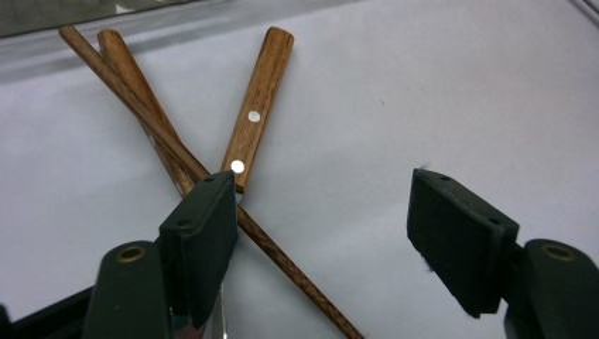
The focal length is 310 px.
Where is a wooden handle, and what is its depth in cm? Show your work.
Location: (276, 51)
Opposite edges: (241, 104), (268, 113)
Size in pixels = √((268 - 241)² + (113 - 104)²) = 28 px
Actual size ≈ 1.4 cm
Distance = focal length × actual size / size in pixels = 310 × 1.4 / 28 = 15.5 cm
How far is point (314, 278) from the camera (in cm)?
14.2
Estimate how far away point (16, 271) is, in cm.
12.5
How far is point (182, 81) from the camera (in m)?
0.165
